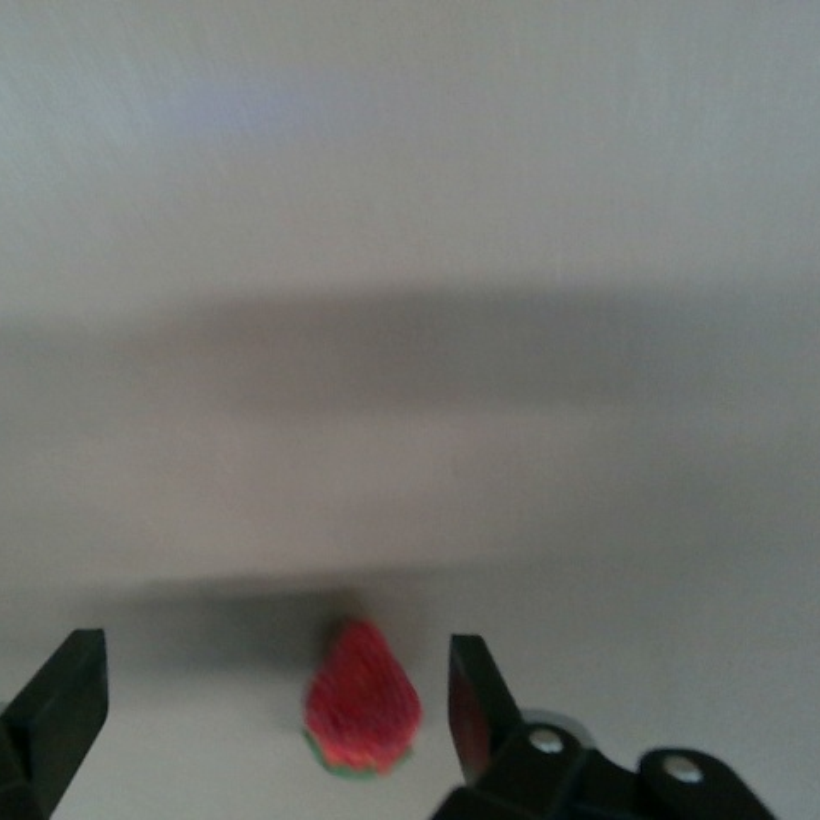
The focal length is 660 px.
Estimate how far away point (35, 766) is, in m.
0.115
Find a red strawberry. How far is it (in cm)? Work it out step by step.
Location: (363, 709)
Edge pixels: (329, 768), (394, 659)
Size in the image = √((394 − 329)² + (768 − 659)²) = 127 px
Physical size ≈ 3.2 cm
Depth = focal length × physical size ÷ size in the image = 660 × 3.2 ÷ 127 = 16.6 cm
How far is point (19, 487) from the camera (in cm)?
16.7
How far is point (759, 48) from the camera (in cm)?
14.6
